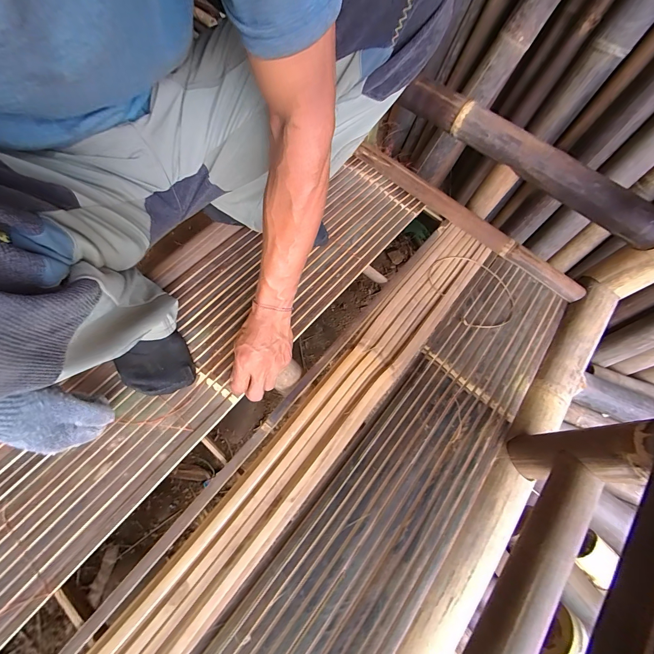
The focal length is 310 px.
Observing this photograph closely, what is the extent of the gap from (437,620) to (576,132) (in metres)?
0.974

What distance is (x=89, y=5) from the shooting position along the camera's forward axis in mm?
175

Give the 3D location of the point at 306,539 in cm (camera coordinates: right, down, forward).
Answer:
(-2.6, 27.4, 39.5)

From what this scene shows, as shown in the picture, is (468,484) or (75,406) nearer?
(75,406)

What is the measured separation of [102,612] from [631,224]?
3.035 feet

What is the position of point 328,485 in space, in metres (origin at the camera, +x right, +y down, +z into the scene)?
(0.002, 0.216, 0.419)

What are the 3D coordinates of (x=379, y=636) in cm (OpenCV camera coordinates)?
(6.1, 35.8, 35.6)

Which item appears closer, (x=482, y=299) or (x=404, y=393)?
(x=404, y=393)

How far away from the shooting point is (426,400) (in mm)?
483

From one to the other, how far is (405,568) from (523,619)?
0.136 meters

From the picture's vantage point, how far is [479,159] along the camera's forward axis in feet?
2.962

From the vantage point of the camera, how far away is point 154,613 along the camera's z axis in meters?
0.352

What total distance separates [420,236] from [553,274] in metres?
0.448

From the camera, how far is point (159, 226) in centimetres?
40.5

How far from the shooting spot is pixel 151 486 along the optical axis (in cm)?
41.1

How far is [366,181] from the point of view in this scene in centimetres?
67.0

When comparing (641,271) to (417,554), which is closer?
(417,554)

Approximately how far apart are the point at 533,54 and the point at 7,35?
3.327 feet

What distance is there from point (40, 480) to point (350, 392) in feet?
1.410

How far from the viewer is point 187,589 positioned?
36.0 cm

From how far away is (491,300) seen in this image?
58.9 centimetres
